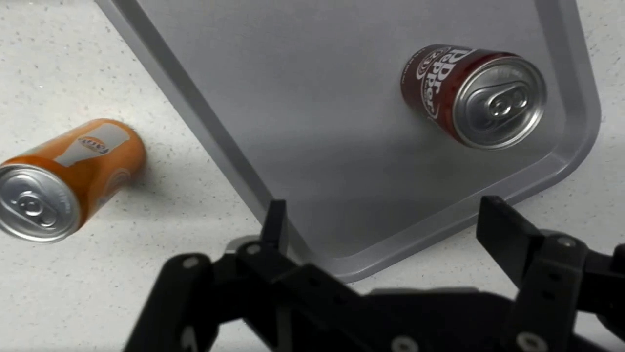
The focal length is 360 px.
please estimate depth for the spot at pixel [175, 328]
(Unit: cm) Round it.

About 8 centimetres

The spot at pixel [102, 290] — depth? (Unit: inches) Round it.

About 14 inches

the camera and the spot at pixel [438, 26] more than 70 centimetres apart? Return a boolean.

False

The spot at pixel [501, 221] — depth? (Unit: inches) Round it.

About 5 inches

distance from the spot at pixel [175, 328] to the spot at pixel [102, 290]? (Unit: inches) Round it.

About 14 inches

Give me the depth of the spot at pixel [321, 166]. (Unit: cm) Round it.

About 32 centimetres

